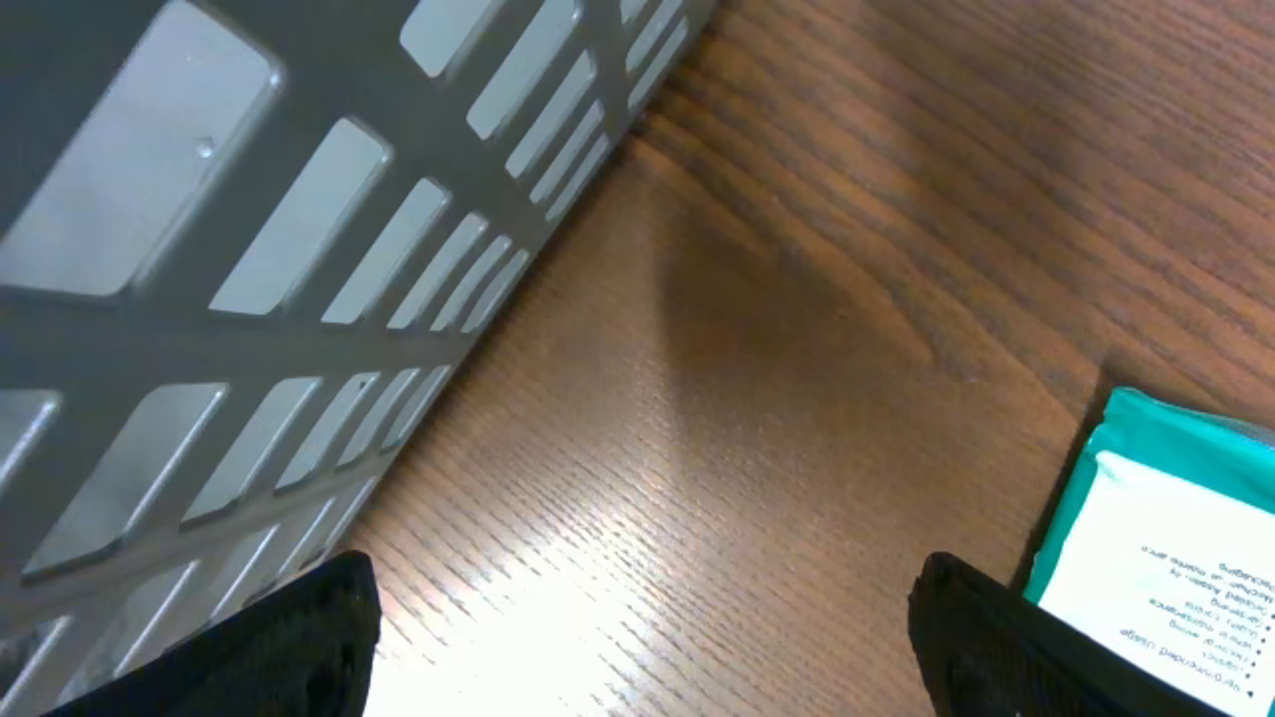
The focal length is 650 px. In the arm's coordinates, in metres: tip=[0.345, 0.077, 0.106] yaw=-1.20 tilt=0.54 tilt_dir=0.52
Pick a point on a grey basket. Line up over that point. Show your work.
Grey basket: pixel (299, 166)
Going straight down, the gripper lands at: (670, 491)
Gap right in the image ≈ -0.034 m
Gap up in the image ≈ 0.053 m
Image right, in the arm's axes = (cos(yaw), sin(yaw)) = (cos(-1.20), sin(-1.20)) = (0.362, -0.932)
Image up, in the arm's axes = (-sin(yaw), cos(yaw)) = (0.932, 0.362)
Move = gap right × image right + gap up × image up = -0.034 × (0.362, -0.932) + 0.053 × (0.932, 0.362) = (0.037, 0.051) m
Target = tip + move = (0.345, 0.077) + (0.037, 0.051) = (0.382, 0.128) m
Distance to move = √(0.037² + 0.051²) = 0.063 m
Lined up before the move (within 0.02 m)? 0.063 ≥ 0.02, so no
